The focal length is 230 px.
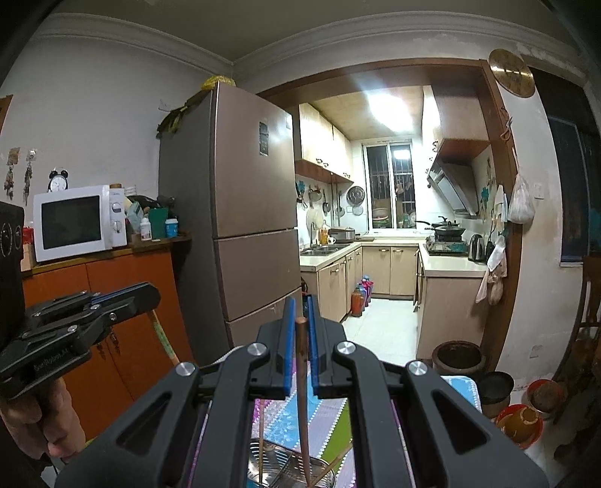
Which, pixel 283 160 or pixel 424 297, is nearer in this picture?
pixel 283 160

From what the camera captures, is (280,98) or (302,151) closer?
(280,98)

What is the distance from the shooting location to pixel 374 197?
3357 millimetres

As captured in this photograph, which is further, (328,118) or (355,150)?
(355,150)

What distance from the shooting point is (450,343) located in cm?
123.9

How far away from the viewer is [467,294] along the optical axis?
1.23m

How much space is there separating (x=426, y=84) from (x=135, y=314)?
1800mm

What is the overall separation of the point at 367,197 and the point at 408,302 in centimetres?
165.3

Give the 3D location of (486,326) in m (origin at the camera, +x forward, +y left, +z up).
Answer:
(1.159, -1.297, -0.547)

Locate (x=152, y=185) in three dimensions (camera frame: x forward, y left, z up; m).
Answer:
(1.119, 0.880, 0.374)

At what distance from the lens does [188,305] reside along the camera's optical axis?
1059 millimetres

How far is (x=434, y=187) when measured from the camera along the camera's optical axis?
2749mm

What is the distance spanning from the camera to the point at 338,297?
2.20m

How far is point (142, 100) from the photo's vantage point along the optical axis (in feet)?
3.02

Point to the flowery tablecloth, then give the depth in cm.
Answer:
(323, 416), 42.1 cm

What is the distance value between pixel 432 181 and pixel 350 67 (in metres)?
2.11

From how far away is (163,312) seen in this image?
86.9 centimetres

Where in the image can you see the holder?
(285,467)

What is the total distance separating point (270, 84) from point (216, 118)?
0.91 m
